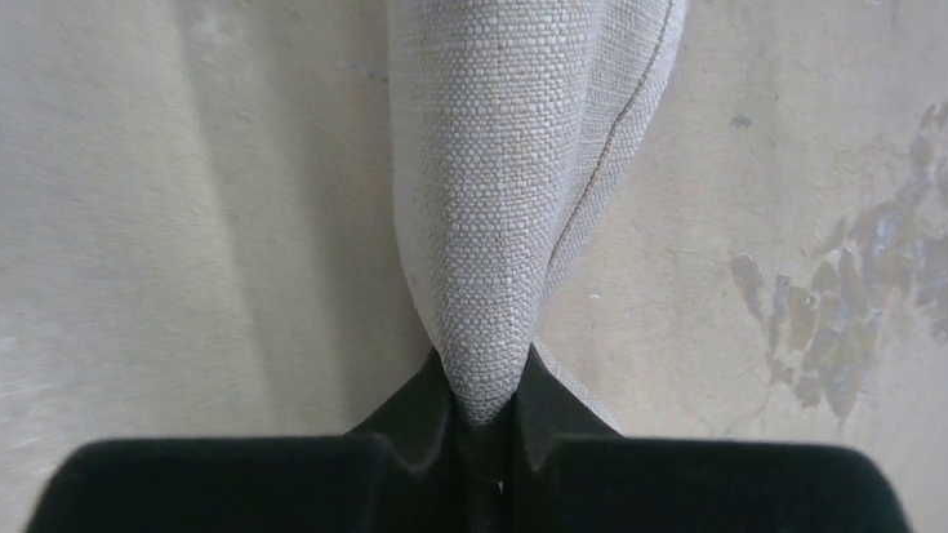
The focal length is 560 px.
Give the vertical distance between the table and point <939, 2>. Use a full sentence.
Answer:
Point <939, 2> is 0mm above the table.
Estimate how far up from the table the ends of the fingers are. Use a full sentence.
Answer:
The fingertips are 30mm off the table.
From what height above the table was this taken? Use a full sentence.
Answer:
The camera is 163mm above the table.
